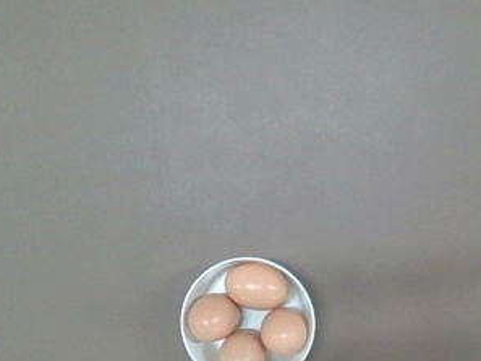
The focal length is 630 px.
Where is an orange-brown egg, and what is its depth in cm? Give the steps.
Location: (214, 316)
Endpoints: (188, 318), (238, 318)
Size in pixels = 238 − 188 = 50 px
Physical size ≈ 4.4 cm
Distance from the camera = focal length × physical size / size in pixels = 630 × 4.4 / 50 = 55.4 cm
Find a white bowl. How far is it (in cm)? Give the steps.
Location: (204, 353)
Endpoints: (180, 322), (314, 322)
Size in pixels = 314 − 180 = 134 px
Physical size ≈ 12.1 cm
Distance from the camera = focal length × physical size / size in pixels = 630 × 12.1 / 134 = 56.9 cm
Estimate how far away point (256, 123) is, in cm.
57.5
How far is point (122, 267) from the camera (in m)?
0.595
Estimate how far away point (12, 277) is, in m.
0.596
